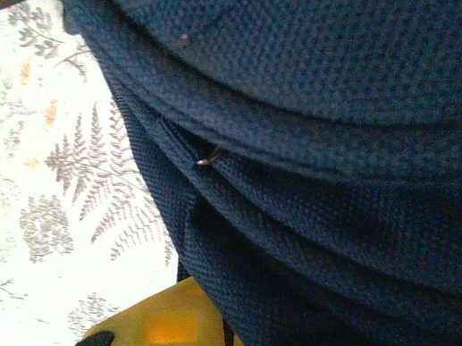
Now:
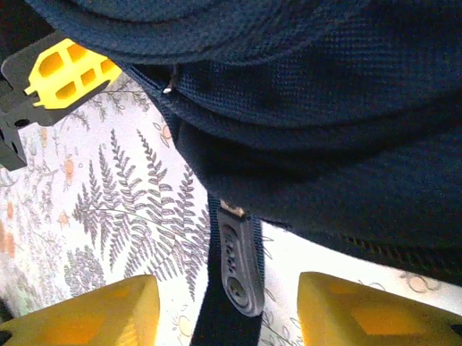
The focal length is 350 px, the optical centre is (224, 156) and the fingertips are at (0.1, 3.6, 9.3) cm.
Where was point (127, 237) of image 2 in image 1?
[106, 197]
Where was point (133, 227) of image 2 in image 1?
[116, 189]
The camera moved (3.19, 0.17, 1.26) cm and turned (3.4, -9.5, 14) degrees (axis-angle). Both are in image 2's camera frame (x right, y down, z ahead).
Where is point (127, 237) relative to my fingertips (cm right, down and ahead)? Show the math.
Same point in image 1: (106, 197)
Lens distortion: small
With the camera's turn undone = (106, 197) rotated by (-3.4, 9.5, -14) degrees = (182, 236)
Parallax in x = 182 - 127 = 55 px
Pixels from centre = 182 - 224 = -42 px
Depth = (focal length * move right - pixels from centre * move ahead) / parallax = (350 * 3.19 - (-42) * 1.26) / 55 = (1116.5 - (-52.92)) / 55 = 1169.42 / 55 = 21.3 cm
Right of the camera = (x - centre x) * depth / focal length = (127 - 224) * 21.3 / 350 = -5.9 cm
Down from the camera = (y - centre y) * depth / focal length = (237 - 156) * 21.3 / 350 = 4.9 cm
Offset = (right, down, depth) - fingertips = (-5.9, 4.9, 21.3) - (0.1, 3.6, 9.3) = (-6.0, 1.3, 12.0) cm
Would closing now pinch that exact spot? no
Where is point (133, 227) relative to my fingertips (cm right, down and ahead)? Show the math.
Same point in image 1: (116, 189)
Lens distortion: small
With the camera's turn undone = (116, 189) rotated by (-3.4, 9.5, -14) degrees = (189, 226)
Parallax in x = 189 - 133 = 56 px
Pixels from centre = 189 - 224 = -35 px
Depth = (focal length * move right - pixels from centre * move ahead) / parallax = (350 * 3.19 - (-35) * 1.26) / 56 = (1116.5 - (-44.1)) / 56 = 1160.6 / 56 = 20.7 cm
Right of the camera = (x - centre x) * depth / focal length = (133 - 224) * 20.7 / 350 = -5.4 cm
Down from the camera = (y - centre y) * depth / focal length = (227 - 156) * 20.7 / 350 = 4.2 cm
Offset = (right, down, depth) - fingertips = (-5.4, 4.2, 20.7) - (0.1, 3.6, 9.3) = (-5.5, 0.6, 11.4) cm
Would closing now pinch that exact spot? no
